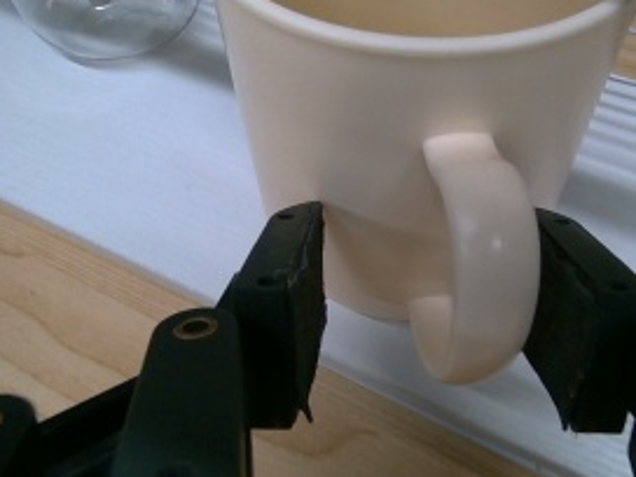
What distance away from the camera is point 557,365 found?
7.9cm

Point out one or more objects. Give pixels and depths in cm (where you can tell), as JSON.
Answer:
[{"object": "cream mug", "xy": [372, 99], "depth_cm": 7.5}, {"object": "clear glass vessel", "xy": [101, 3]}]

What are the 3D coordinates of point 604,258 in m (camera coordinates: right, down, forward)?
(0.045, 0.003, 0.076)

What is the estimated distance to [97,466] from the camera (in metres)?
0.066

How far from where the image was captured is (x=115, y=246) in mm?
168

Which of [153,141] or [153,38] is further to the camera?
[153,38]

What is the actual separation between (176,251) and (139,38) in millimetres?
100

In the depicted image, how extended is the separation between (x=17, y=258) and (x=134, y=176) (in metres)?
0.051

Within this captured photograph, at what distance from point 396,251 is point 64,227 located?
121 millimetres

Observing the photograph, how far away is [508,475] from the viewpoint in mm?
132

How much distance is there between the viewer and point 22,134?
201 millimetres

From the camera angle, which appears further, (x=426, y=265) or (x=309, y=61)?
(x=426, y=265)

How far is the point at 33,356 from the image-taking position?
0.168m

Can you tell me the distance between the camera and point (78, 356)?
6.56 inches

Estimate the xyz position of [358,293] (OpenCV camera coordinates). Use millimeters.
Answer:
(11, 14, 129)

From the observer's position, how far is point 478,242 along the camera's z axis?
6.7 centimetres

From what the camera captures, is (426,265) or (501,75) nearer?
(501,75)

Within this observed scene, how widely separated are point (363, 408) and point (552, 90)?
0.105m
